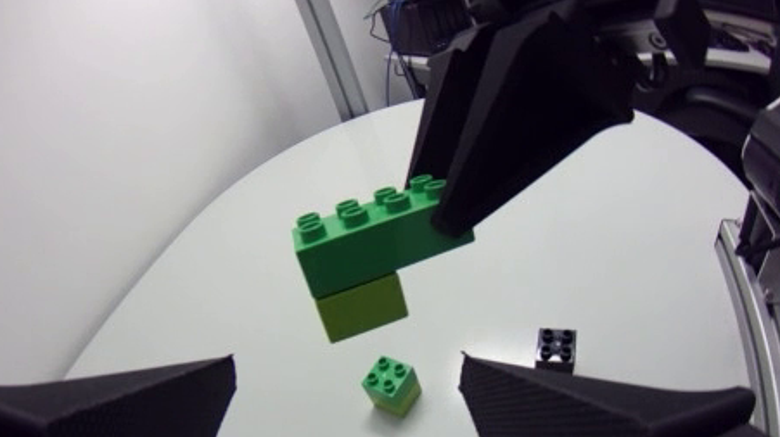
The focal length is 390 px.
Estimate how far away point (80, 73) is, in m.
0.53
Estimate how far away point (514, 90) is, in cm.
10.4
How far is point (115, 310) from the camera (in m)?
0.62
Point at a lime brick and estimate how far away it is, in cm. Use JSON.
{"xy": [362, 306], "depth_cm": 14.0}
